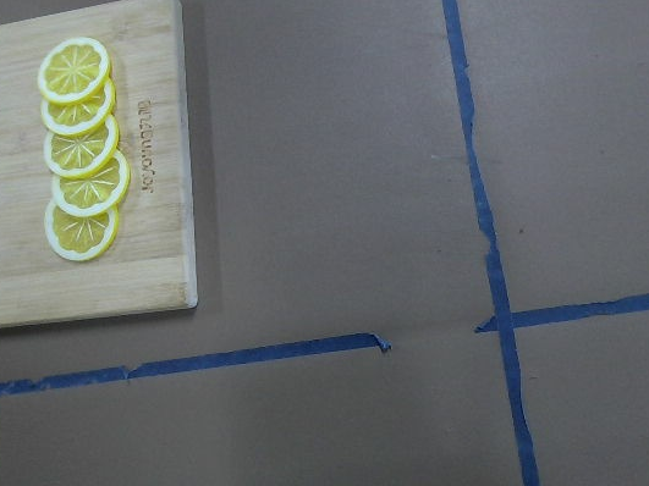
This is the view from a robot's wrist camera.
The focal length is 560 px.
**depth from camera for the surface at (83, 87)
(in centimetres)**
~42.6 centimetres

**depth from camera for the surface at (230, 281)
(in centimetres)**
~40.9 centimetres

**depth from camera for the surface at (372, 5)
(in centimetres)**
~41.8 centimetres

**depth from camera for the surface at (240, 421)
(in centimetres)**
~39.4 centimetres

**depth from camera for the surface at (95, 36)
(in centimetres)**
~44.2 centimetres

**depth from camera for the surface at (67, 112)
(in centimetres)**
~42.7 centimetres

